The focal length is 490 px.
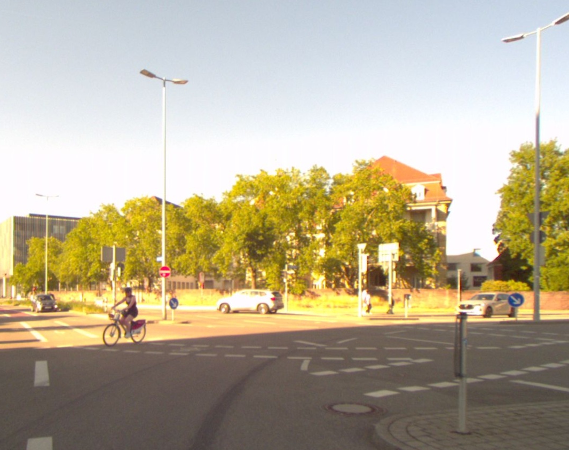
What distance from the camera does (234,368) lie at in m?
9.85

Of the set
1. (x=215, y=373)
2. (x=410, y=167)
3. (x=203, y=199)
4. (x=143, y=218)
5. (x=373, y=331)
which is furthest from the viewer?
(x=410, y=167)

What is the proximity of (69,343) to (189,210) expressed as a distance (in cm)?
6117

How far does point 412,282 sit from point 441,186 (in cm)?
1434

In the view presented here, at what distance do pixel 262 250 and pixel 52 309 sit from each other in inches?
882

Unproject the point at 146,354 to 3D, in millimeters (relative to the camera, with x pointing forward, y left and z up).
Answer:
(11831, 3560, -3314)

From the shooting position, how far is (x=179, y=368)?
9.71 metres

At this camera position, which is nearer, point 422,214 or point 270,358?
point 270,358

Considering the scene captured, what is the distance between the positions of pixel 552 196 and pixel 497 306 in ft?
144

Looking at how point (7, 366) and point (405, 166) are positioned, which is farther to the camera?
point (405, 166)

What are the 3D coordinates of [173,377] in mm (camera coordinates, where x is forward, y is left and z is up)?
(8682, 2077, -2852)

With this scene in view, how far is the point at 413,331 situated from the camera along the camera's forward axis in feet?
60.9

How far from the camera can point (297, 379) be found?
8.94 metres

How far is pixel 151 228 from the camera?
3033 inches

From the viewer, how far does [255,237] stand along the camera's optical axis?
5018 centimetres

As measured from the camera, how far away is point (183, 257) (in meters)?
73.0

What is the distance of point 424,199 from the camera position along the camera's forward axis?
258 ft

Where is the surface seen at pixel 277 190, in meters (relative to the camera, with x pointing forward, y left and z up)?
(71.41, 1.75, 4.67)

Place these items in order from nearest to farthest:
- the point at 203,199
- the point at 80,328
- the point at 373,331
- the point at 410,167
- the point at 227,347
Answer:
the point at 227,347 → the point at 373,331 → the point at 80,328 → the point at 203,199 → the point at 410,167

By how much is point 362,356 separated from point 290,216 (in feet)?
177

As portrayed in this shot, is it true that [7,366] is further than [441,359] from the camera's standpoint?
No

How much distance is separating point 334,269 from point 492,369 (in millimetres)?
54422

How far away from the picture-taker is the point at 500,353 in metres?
12.9
